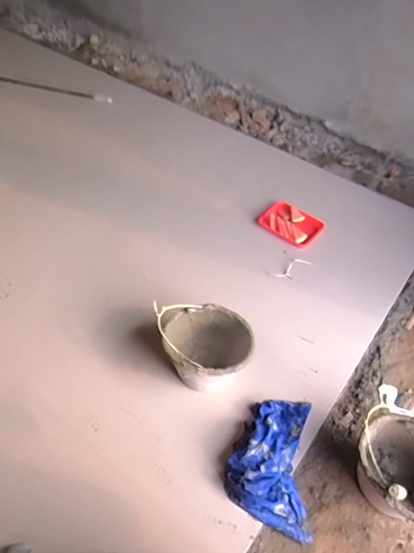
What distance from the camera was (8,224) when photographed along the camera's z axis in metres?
1.797

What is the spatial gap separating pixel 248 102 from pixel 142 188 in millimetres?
1198

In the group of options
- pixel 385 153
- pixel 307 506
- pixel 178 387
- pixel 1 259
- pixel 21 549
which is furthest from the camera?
pixel 385 153

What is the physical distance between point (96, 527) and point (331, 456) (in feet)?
2.313

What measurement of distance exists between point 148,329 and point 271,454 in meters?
0.574

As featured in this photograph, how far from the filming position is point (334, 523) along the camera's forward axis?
46.81 inches

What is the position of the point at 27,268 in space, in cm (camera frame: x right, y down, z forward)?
(-72.1, -3.4, 170.7)

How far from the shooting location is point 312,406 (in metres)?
1.391

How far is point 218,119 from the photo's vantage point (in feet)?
8.314

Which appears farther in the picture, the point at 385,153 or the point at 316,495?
the point at 385,153

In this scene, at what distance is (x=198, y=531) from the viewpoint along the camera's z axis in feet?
3.712

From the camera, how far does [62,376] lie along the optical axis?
1.395 meters

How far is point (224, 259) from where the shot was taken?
1741 millimetres

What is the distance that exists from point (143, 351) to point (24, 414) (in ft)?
1.350

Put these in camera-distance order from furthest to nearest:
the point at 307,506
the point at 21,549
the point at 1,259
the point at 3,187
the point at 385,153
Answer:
the point at 385,153 → the point at 3,187 → the point at 1,259 → the point at 307,506 → the point at 21,549

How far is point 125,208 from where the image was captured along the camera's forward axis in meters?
1.832

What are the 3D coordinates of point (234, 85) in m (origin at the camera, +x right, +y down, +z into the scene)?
(0.172, -1.190, 2.646)

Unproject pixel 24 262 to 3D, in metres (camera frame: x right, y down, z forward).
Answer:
(-0.736, -0.055, 1.714)

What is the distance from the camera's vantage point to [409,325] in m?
1.632

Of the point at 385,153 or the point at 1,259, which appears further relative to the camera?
the point at 385,153

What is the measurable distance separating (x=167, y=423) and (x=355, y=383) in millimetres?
651

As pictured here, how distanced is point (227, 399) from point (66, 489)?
0.532 meters

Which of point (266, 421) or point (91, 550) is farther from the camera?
point (266, 421)
